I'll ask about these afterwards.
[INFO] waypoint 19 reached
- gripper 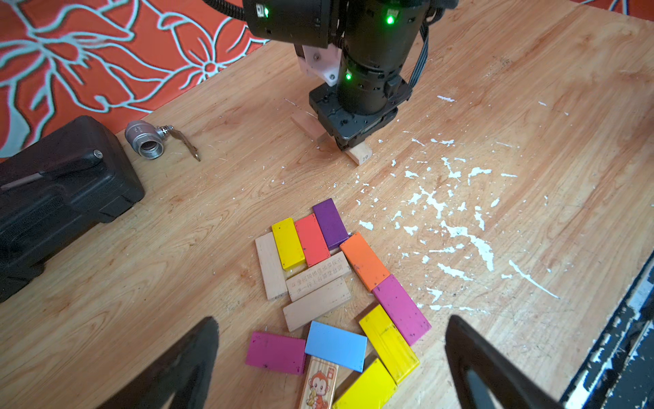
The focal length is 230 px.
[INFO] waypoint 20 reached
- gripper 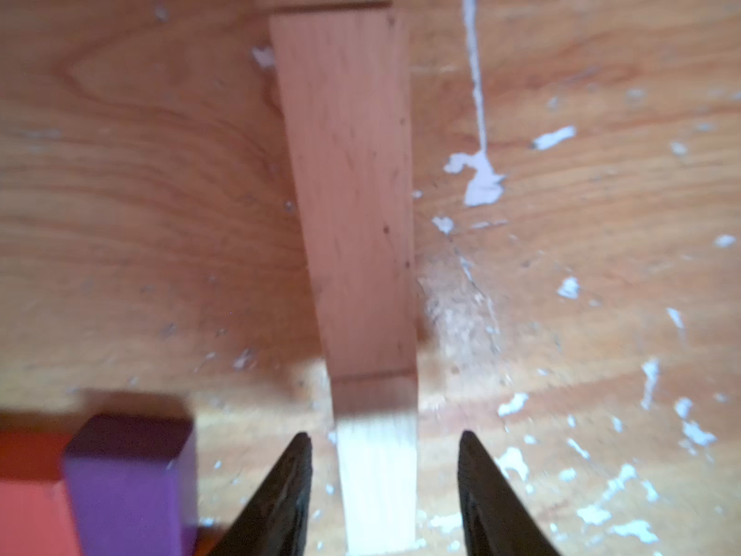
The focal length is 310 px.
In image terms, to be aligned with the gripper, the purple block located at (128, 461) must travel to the right.
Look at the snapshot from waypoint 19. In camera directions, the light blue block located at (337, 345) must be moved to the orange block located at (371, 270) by 4 cm right, 6 cm up and 3 cm forward.
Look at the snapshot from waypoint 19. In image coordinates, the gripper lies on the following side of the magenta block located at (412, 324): left.
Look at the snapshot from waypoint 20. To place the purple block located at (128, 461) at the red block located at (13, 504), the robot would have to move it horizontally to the left in the image.
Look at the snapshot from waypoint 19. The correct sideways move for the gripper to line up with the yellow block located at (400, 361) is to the right.
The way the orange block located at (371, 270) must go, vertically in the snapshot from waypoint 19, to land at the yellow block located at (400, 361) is down.
